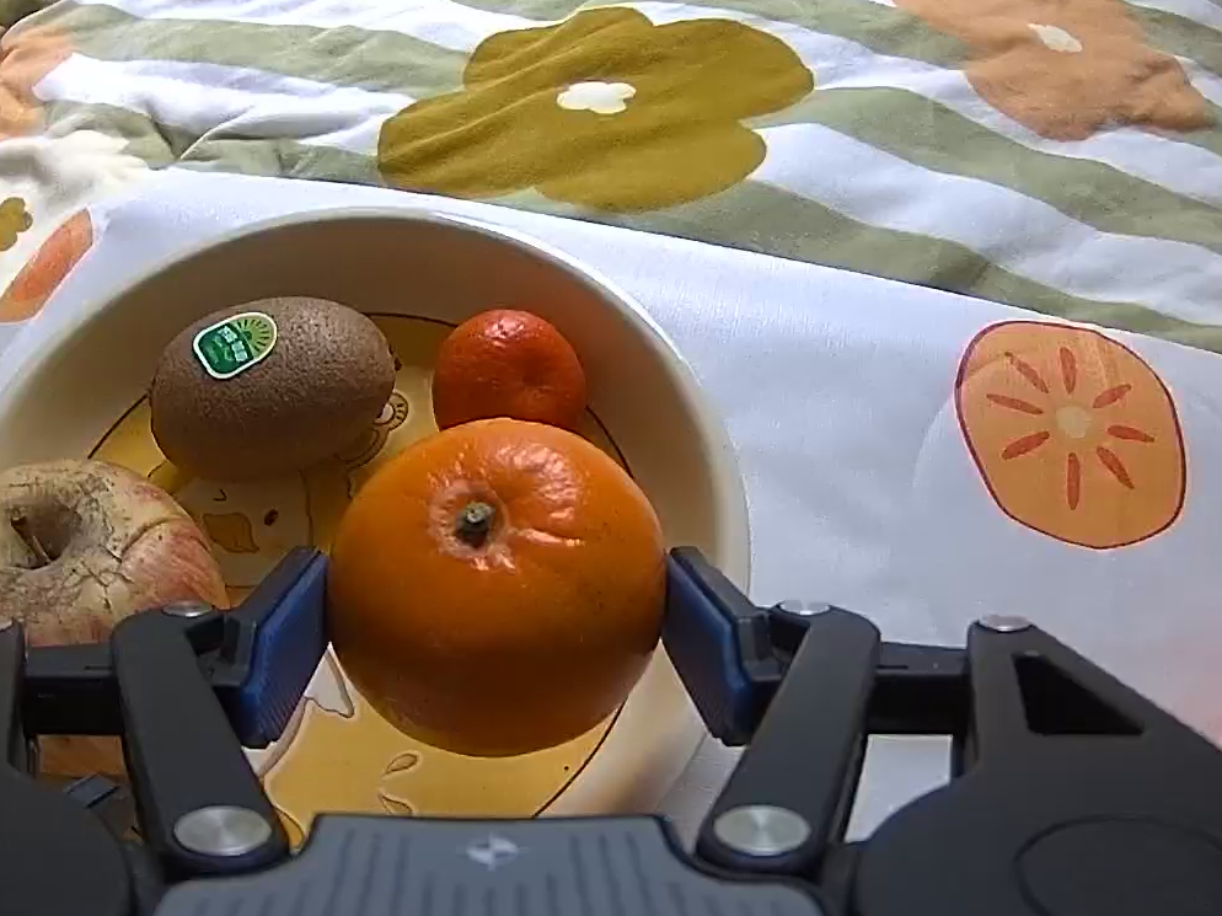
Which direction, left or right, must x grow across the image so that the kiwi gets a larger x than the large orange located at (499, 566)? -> Left.
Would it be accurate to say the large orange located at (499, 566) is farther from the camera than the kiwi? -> No.
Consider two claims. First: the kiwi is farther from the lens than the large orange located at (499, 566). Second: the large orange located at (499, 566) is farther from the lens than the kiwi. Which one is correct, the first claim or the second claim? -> The first claim.
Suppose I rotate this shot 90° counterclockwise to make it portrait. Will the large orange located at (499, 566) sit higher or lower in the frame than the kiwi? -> Higher.
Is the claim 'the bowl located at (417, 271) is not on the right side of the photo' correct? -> Yes.
